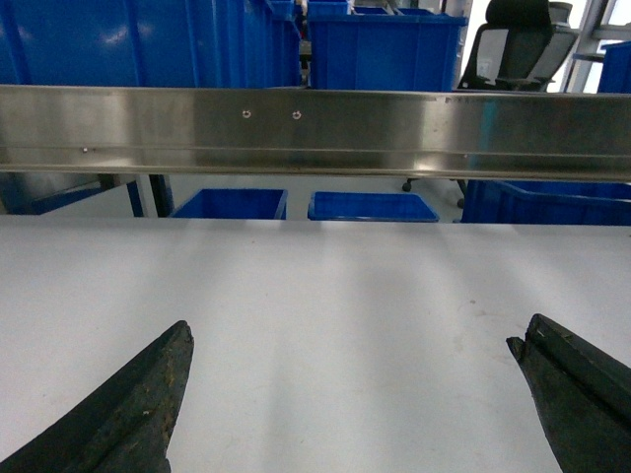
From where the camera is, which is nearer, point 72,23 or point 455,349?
point 455,349

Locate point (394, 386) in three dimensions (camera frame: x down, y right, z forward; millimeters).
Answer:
(114, 57, 324)

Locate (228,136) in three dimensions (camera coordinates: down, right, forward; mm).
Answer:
(-128, -111, 461)

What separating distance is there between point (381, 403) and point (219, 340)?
6.08 inches

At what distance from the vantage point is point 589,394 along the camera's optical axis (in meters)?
0.079

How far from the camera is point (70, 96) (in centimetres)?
43.6

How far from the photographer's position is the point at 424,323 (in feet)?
1.284

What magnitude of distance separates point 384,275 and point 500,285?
0.428 ft

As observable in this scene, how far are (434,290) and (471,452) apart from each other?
18.7 cm

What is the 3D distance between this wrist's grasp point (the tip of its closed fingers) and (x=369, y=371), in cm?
25.3

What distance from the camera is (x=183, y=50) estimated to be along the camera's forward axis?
43.4 centimetres

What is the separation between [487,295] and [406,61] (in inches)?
25.96

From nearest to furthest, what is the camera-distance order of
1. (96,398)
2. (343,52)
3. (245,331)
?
(96,398) → (245,331) → (343,52)

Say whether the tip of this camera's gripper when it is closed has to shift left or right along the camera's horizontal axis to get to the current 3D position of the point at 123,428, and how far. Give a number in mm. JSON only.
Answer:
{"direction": "left", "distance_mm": 44}

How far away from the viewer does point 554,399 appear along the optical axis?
0.090m

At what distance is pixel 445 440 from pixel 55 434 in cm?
27.7

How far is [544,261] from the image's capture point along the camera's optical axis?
49.2cm

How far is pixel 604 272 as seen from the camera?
47.5 cm

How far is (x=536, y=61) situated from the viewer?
2068 mm

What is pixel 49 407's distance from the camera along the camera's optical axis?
0.992 ft

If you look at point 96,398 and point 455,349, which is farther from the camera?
point 455,349

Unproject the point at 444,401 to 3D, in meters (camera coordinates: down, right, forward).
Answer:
(0.122, 0.094, 0.313)

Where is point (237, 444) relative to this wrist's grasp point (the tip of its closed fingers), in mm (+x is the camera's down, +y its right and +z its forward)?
(116, -69, 177)

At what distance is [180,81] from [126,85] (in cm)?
6.4

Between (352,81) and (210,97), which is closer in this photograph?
(210,97)

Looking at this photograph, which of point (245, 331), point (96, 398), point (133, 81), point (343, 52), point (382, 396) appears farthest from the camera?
point (343, 52)

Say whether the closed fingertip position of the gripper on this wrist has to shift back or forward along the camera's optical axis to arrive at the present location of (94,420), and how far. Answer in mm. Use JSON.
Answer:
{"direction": "back", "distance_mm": 33}
